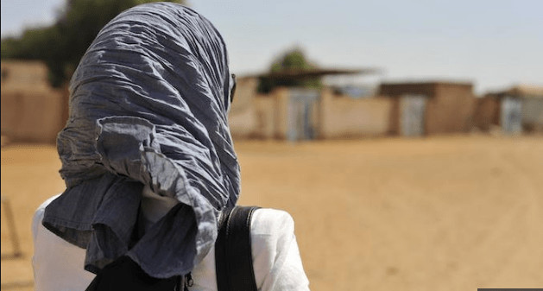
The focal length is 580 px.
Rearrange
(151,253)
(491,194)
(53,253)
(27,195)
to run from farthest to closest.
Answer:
(491,194)
(27,195)
(53,253)
(151,253)

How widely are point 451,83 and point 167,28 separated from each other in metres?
29.2

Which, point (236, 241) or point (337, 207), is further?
point (337, 207)

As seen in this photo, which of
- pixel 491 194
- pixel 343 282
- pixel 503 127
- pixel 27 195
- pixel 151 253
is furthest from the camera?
pixel 503 127

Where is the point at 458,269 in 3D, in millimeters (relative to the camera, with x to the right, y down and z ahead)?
(1942, 1289, 6031)

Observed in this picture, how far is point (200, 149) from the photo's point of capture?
1141 mm

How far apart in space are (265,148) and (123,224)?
55.1ft

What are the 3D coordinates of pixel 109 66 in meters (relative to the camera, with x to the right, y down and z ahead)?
(-0.32, -0.16, 1.16)

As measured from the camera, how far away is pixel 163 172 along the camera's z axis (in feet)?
3.48

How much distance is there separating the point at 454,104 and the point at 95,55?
29377 mm

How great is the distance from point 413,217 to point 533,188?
13.0ft

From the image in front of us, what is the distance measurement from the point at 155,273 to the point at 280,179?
32.9 ft

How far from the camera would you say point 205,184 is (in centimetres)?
112

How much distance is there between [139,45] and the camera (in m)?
1.18

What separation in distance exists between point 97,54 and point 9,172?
33.9ft

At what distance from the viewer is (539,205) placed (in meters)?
9.52

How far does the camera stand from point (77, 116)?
1.21 meters

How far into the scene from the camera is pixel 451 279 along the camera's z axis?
5734 mm

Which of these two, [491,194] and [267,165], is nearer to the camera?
[491,194]

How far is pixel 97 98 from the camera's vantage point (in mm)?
1160

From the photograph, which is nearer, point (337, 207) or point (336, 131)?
point (337, 207)

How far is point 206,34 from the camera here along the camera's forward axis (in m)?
1.27

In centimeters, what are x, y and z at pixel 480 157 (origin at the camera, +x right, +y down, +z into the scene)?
(558, 32, 1553)
